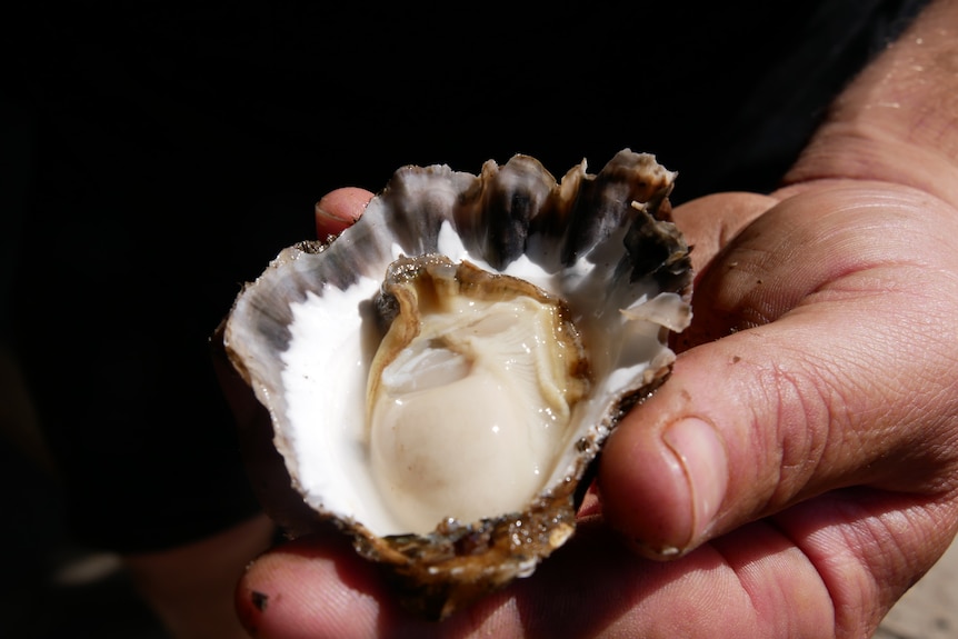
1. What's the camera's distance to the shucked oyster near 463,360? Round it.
Approx. 0.17 m
